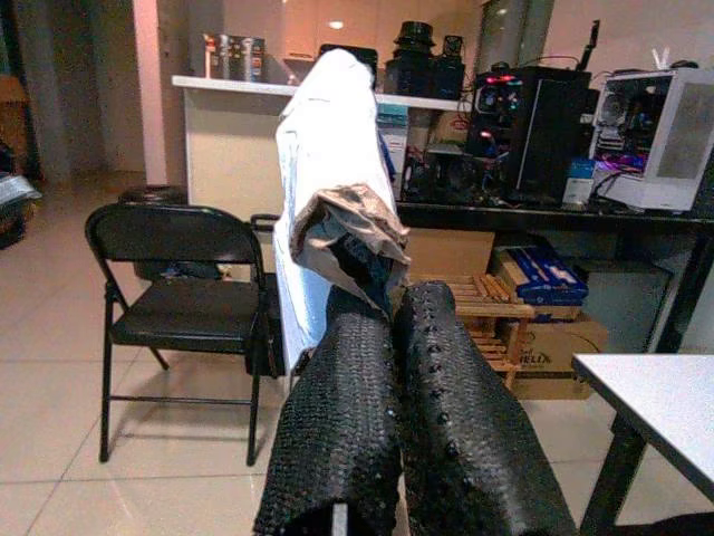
Looking at this photo, what's the depth of the surface at <444, 290> (centimetres)? Round it. Return JSON. Answer: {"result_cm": 10}
Camera-to-surface at <433, 360> range (centimetres)? Round it. Return JSON. Answer: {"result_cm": 7}
So is the surface at <142, 459> further from the camera than 250cm, would you say? Return JSON. Answer: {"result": false}
How far back from the lens is the surface at <621, 383> (centimetres)? Round it. Return JSON. Answer: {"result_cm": 50}
